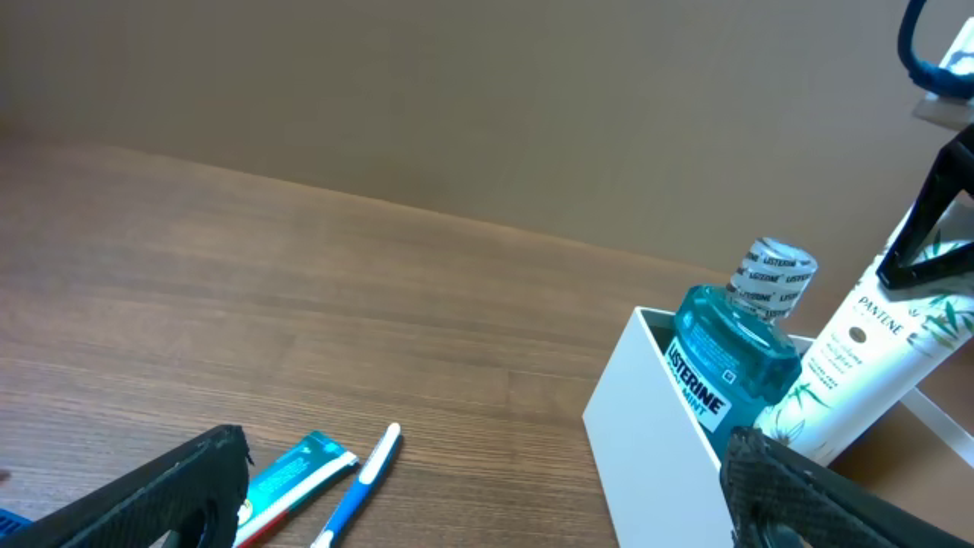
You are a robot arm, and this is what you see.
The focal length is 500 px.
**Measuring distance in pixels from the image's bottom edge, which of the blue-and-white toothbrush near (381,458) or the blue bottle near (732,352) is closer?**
The blue-and-white toothbrush

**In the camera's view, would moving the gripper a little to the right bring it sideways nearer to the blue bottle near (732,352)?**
Yes

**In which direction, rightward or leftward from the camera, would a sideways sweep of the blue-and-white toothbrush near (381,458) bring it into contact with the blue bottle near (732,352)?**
Rightward

